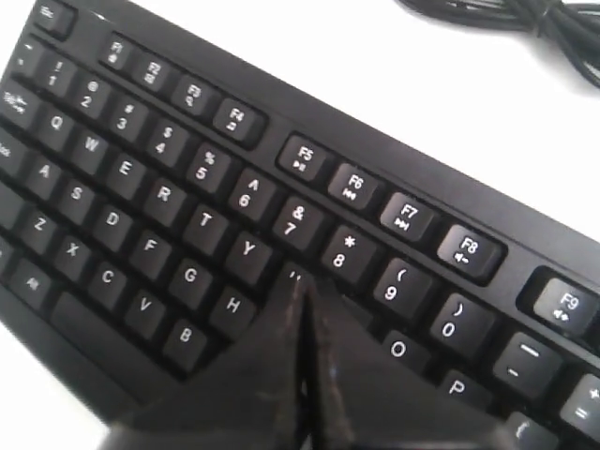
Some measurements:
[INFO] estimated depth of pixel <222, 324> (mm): 158
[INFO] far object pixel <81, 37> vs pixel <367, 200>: pixel <81, 37>
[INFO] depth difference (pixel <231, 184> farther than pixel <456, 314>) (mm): 27
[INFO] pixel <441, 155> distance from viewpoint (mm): 159
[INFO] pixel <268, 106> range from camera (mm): 161
